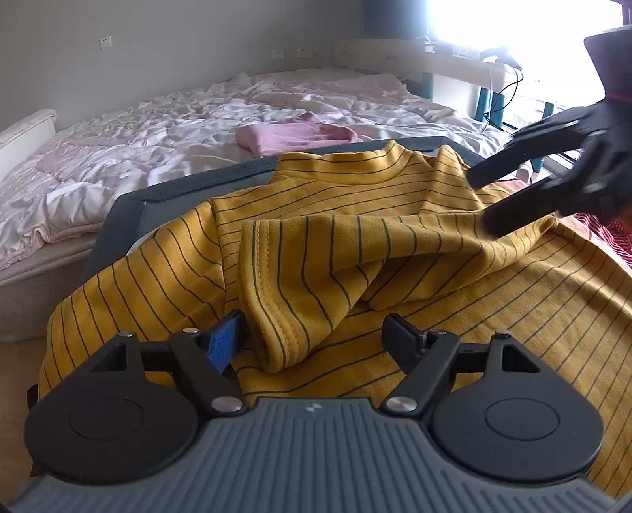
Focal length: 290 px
Assess if the bed seen at [158, 130] is at a larger distance from the camera than the pink garment seen at [296, 134].
yes

Tell me how far into the scene the point at [127, 298] sits, measured from the camera. A rough figure will do. Tell me briefly.
That's 7 inches.

Can you tell me whether the point at [384, 269] or the point at [277, 30] is closer to the camera? Tell me briefly.
The point at [384, 269] is closest.

Say which is more distant from the camera: the point at [377, 63] or the point at [353, 206]. Tell me briefly.
My answer is the point at [377, 63].

Which of the two, the point at [473, 102] or the point at [234, 259], is further from the camera? Tell me briefly.
The point at [473, 102], I'd say.

